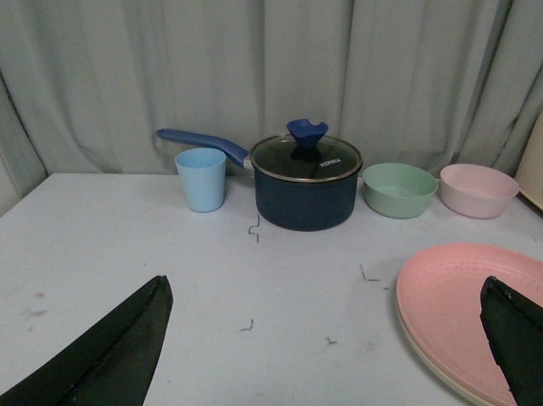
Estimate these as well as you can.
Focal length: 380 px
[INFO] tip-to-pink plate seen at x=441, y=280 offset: 0.183 m right, 0.245 m down, 0.271 m forward
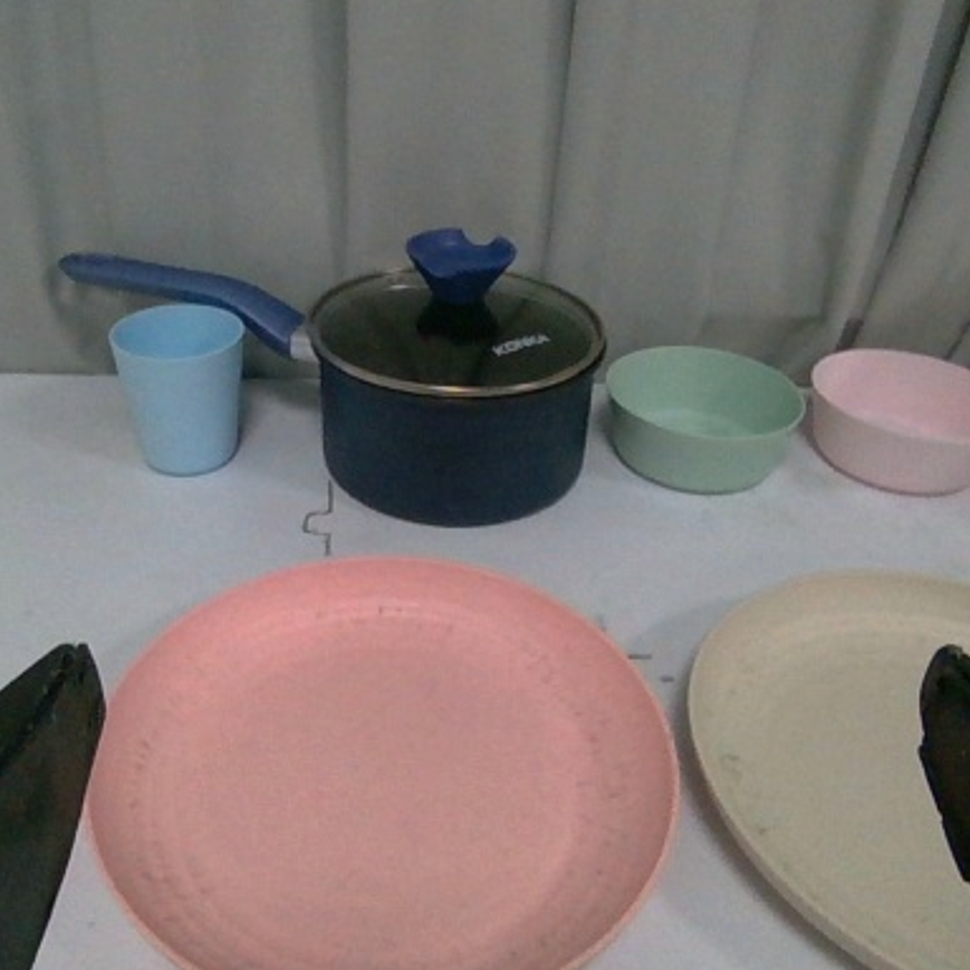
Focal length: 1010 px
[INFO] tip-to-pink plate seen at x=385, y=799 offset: 0.014 m left, 0.258 m down, 0.201 m forward
